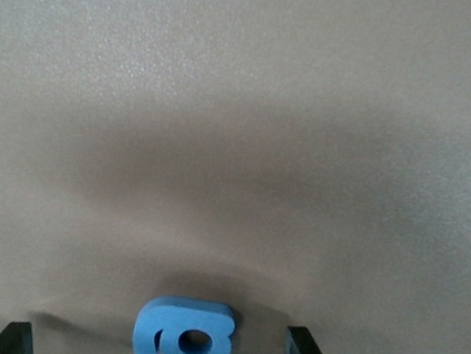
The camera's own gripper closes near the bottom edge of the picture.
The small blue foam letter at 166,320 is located 27 mm from the end effector's fingertips.
